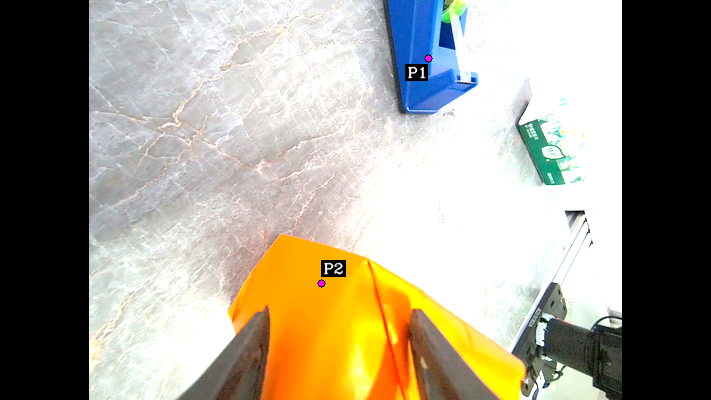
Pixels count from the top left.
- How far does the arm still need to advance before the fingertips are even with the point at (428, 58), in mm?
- 208 millimetres.
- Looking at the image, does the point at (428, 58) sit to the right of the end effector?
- Yep.
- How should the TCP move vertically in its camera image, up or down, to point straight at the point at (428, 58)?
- Up.
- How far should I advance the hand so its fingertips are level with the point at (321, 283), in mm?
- 9 millimetres.
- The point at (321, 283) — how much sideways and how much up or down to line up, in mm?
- Left by 4 millimetres and up by 14 millimetres.
